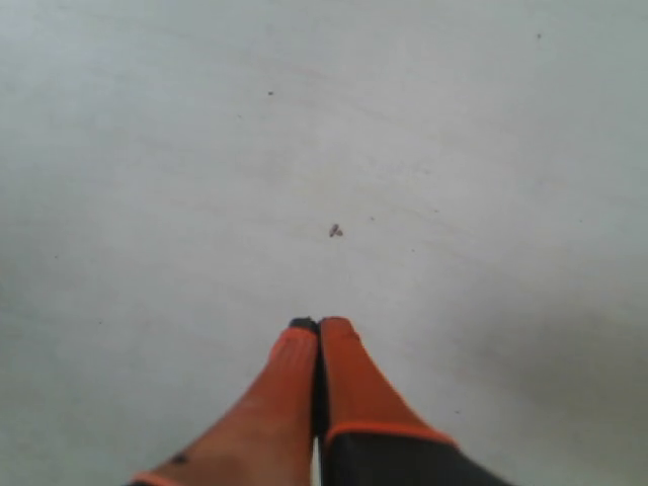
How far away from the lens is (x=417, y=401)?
0.605 feet

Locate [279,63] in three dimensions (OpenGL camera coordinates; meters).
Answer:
(-0.014, 0.053, -0.166)

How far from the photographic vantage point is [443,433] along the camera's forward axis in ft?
0.61

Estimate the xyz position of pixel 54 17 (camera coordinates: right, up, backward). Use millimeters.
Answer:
(-89, 68, -167)

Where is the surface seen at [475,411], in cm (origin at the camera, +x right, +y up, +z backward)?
(5.6, -6.9, -18.4)

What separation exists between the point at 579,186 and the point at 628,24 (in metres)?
0.05

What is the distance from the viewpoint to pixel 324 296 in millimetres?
180

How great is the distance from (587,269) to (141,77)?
165mm

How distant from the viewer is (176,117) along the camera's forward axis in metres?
0.17

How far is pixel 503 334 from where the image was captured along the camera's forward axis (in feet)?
0.58

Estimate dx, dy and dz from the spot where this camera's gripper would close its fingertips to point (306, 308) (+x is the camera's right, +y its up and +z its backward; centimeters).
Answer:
(-0.5, 0.1, -6.1)

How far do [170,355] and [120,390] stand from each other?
24 millimetres

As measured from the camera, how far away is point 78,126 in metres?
0.17

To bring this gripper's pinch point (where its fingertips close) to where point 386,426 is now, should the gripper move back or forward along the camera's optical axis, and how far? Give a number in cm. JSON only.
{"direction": "back", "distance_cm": 4.7}

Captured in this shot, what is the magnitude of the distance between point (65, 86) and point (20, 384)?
11.3 cm

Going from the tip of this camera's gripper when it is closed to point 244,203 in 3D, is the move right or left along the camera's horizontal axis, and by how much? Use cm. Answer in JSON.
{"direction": "left", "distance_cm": 2.7}

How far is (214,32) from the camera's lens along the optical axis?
0.17m

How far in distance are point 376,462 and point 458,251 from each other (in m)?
0.12

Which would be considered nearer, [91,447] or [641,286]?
[641,286]

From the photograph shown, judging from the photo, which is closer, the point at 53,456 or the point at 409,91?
the point at 409,91

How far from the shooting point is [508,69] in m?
0.16

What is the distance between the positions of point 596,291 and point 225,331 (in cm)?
13.2

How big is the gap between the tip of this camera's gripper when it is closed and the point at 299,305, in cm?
6.1

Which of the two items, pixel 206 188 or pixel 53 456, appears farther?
pixel 53 456

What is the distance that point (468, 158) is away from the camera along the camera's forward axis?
168mm
